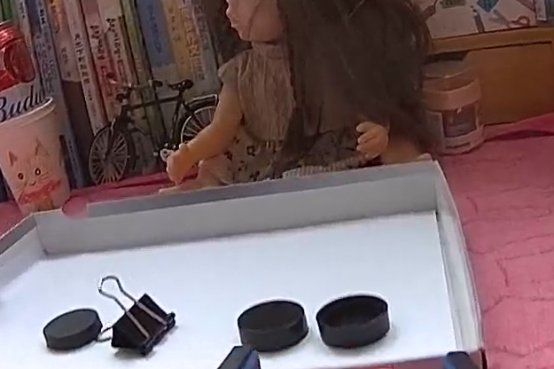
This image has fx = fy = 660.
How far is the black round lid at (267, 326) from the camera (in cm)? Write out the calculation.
Real span ≈ 3.3 cm
Endpoints: (238, 334), (305, 318)
Span in pixels = √((305 − 238)² + (334 − 318)²) = 69 px
Depth = focal length × real span ÷ span in pixels = 660 × 3.3 ÷ 69 = 31.6 cm
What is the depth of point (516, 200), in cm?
43.7
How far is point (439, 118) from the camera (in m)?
0.54
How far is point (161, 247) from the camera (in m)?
0.45
